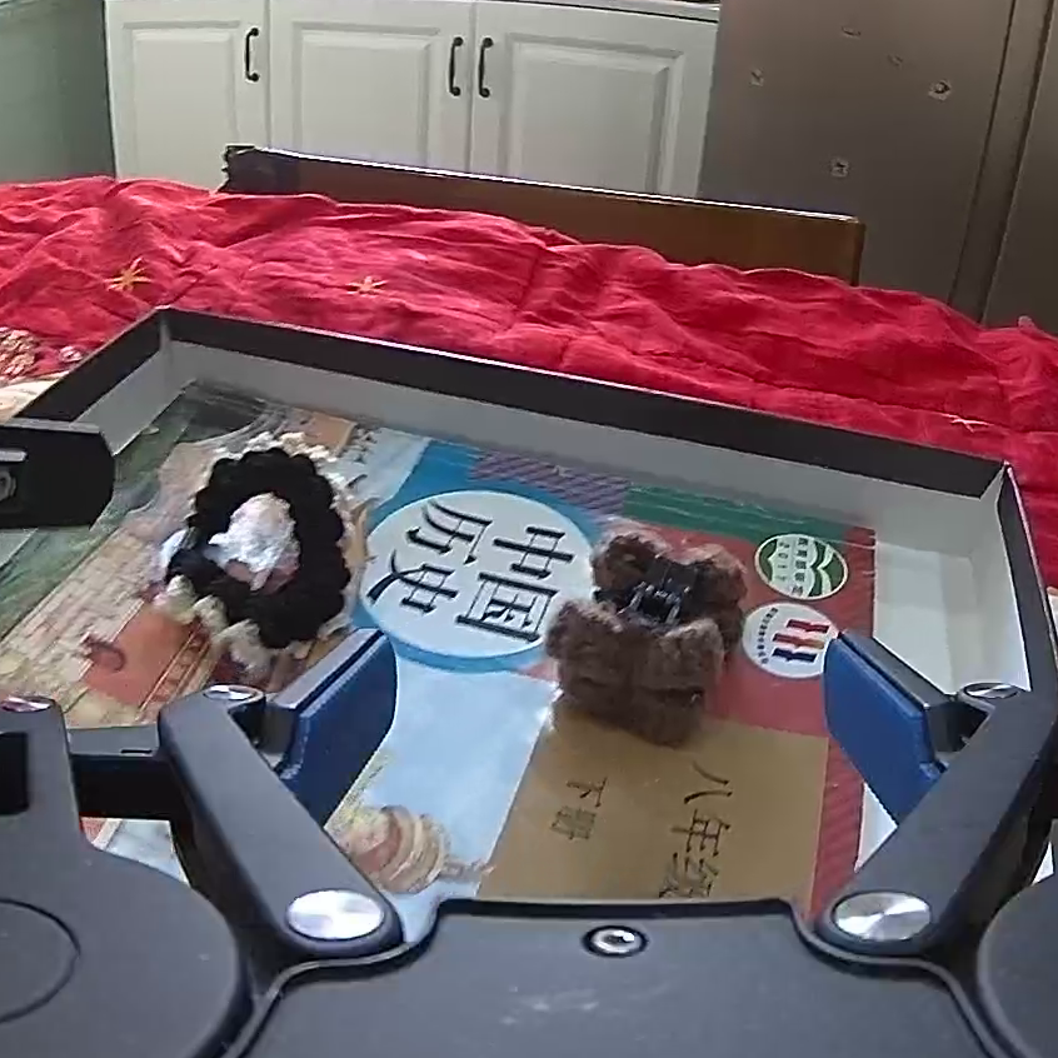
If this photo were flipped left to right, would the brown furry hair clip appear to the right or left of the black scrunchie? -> left
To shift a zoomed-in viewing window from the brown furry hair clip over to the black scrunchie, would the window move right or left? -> left
